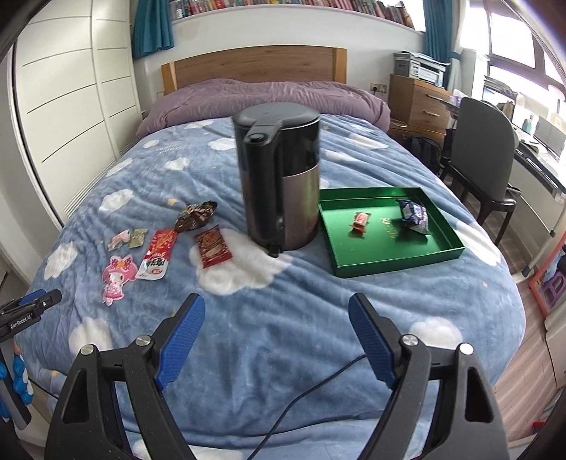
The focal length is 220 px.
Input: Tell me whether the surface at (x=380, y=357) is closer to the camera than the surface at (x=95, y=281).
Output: Yes
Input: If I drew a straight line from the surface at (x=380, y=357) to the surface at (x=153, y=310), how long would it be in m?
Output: Approximately 0.355 metres.
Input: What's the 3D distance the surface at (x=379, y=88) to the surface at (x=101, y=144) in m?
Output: I'd say 2.302 metres.
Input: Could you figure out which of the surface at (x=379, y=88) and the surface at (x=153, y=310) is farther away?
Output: the surface at (x=379, y=88)
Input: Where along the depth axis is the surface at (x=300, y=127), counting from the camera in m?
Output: It's about 0.248 metres away.
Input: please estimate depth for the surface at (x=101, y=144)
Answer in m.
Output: Somewhere near 1.014 metres.
